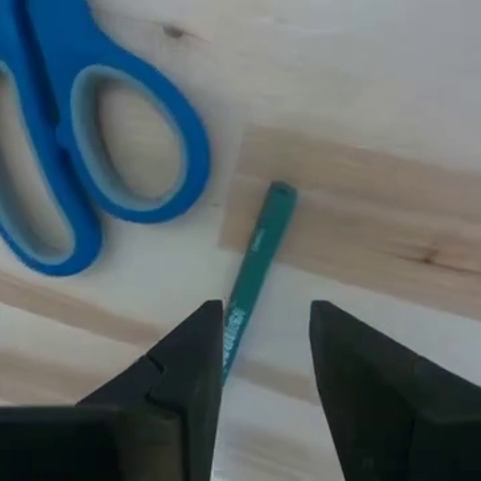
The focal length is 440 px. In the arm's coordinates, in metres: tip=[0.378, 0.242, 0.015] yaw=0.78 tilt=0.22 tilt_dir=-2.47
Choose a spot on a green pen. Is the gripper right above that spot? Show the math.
Green pen: at (254, 267)
Where the gripper would land: (279, 279)
Gap right in the picture ≈ -0.006 m
Gap up in the picture ≈ 0.005 m
Picture right, in the arm's axes = (cos(yaw), sin(yaw)) = (cos(0.78), sin(0.78)) = (0.711, 0.703)
Picture up, in the arm's axes = (-sin(yaw), cos(yaw)) = (-0.703, 0.711)
Move = gap right · picture right + gap up · picture up = -0.006 · (0.711, 0.703) + 0.005 · (-0.703, 0.711) = (-0.008, -0.001) m
Goal = tip + move = (0.378, 0.242) + (-0.008, -0.001) = (0.370, 0.241) m
Distance to move = √((-0.008)² + (-0.001)²) = 0.008 m
Lined up (within 0.02 m)? 0.008 < 0.02, so yes
